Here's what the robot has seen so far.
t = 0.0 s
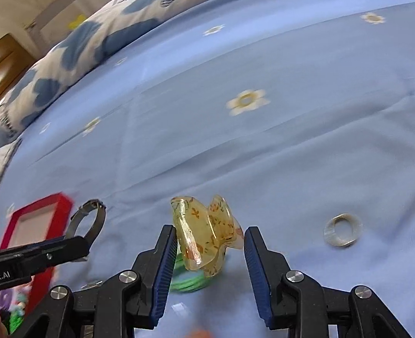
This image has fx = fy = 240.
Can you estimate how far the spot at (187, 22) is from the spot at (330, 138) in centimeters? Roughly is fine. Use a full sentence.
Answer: The 3D distance between the spot at (330, 138) and the spot at (187, 22) comes to 61 cm.
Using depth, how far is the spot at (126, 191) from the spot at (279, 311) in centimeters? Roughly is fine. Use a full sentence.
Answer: The real-world distance between the spot at (126, 191) and the spot at (279, 311) is approximately 25 cm.
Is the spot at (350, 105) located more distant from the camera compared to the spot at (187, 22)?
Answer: No.
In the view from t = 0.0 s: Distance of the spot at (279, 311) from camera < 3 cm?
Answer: No.
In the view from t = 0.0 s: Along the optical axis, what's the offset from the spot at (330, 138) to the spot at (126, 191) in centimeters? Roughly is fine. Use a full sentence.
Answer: The extra depth of the spot at (126, 191) over the spot at (330, 138) is 8 cm.
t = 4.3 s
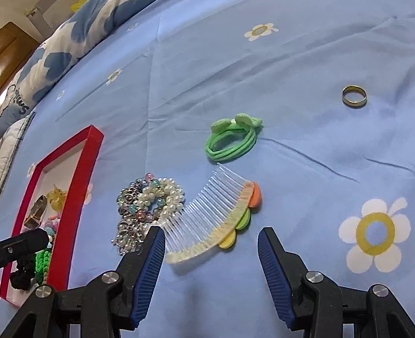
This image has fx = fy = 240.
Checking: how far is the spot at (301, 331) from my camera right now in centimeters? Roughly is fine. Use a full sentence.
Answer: The spot at (301, 331) appears at a camera distance of 11 cm.
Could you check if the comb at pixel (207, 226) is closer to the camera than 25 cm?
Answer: Yes.
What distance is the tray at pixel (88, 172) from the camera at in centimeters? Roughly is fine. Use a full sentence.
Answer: The distance from the camera to the tray at pixel (88, 172) is 31 cm.
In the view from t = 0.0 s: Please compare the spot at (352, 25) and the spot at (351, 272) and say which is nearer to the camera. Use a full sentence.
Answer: Looking at the spot at (352, 25) and the spot at (351, 272), what sits nearer the lens is the spot at (351, 272).
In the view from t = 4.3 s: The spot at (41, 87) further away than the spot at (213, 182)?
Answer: Yes.
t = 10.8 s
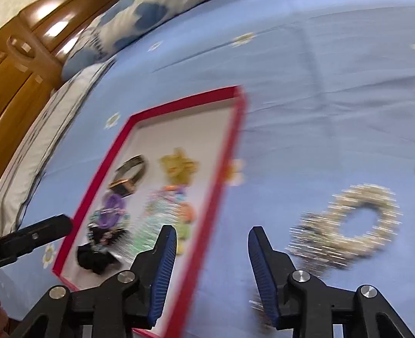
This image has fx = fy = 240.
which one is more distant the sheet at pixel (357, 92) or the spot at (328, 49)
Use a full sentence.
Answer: Between the sheet at pixel (357, 92) and the spot at (328, 49), the one lying at greater depth is the spot at (328, 49).
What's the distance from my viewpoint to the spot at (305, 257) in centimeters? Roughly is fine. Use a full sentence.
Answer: The spot at (305, 257) lies at roughly 16 cm from the camera.
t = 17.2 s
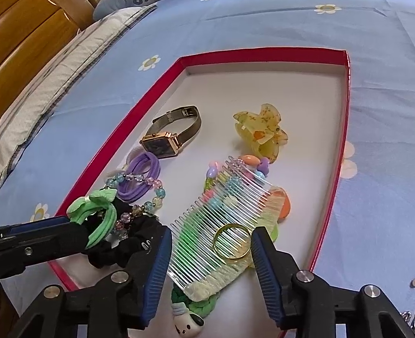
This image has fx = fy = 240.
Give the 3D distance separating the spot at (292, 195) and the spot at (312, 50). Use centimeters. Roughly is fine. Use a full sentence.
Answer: The straight-line distance between the spot at (292, 195) and the spot at (312, 50) is 16 cm.
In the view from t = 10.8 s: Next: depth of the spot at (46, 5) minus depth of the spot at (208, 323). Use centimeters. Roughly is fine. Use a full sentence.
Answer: Measured from the camera, the spot at (46, 5) sits behind the spot at (208, 323) by 72 cm.
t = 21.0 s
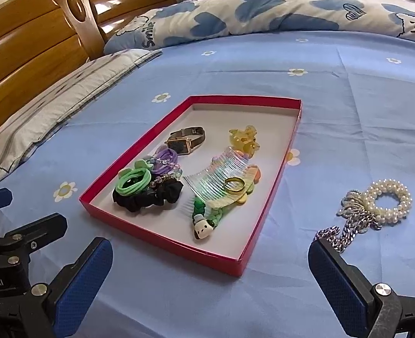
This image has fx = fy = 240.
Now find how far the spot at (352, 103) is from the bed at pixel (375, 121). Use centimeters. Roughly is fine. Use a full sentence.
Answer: Measured point to point, the bed at pixel (375, 121) and the spot at (352, 103) are 7 cm apart.
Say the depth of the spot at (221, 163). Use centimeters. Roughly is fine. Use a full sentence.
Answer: The depth of the spot at (221, 163) is 28 cm.
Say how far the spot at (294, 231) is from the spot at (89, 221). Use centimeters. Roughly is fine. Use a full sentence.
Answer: A straight line from the spot at (294, 231) to the spot at (89, 221) would be 24 cm long.
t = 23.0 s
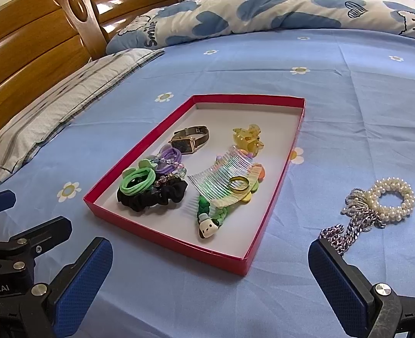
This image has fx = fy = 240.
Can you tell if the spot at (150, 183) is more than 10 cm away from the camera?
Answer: Yes.
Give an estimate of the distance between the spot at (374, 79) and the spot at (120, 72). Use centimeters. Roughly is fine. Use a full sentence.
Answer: Measured in 3D, the distance from the spot at (374, 79) to the spot at (120, 72) is 78 cm.
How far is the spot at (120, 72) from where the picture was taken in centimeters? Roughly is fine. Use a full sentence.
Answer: Along the camera's viewing axis, the spot at (120, 72) is 75 cm out.
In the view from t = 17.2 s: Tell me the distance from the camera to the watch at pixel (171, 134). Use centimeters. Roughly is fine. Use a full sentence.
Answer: The depth of the watch at pixel (171, 134) is 21 cm.
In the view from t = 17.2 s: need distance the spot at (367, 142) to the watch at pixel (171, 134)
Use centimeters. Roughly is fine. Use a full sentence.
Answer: The Euclidean distance from the spot at (367, 142) to the watch at pixel (171, 134) measures 17 cm.
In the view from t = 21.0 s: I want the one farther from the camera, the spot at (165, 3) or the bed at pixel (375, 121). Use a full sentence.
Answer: Between the spot at (165, 3) and the bed at pixel (375, 121), the one lying at greater depth is the spot at (165, 3).
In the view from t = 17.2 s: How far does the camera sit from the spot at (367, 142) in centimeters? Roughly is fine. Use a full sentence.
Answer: The spot at (367, 142) appears at a camera distance of 15 cm.
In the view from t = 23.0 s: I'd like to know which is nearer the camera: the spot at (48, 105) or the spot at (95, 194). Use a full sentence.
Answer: Of the spot at (48, 105) and the spot at (95, 194), the shallower in depth is the spot at (95, 194).
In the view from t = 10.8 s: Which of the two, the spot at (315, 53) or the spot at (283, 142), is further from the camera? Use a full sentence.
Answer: Of the spot at (315, 53) and the spot at (283, 142), the more distant from the viewpoint is the spot at (315, 53).
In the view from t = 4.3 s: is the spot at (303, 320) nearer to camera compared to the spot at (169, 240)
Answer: Yes.
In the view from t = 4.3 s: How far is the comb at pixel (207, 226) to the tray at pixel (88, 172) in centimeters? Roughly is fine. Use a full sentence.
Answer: From the comb at pixel (207, 226) to the tray at pixel (88, 172) it is 22 cm.
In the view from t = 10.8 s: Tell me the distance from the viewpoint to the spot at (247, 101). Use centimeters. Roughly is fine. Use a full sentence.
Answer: The distance from the camera to the spot at (247, 101) comes out to 30 cm.
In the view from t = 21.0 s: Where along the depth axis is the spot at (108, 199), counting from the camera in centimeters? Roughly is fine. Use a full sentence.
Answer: The camera is separated from the spot at (108, 199) by 30 cm.
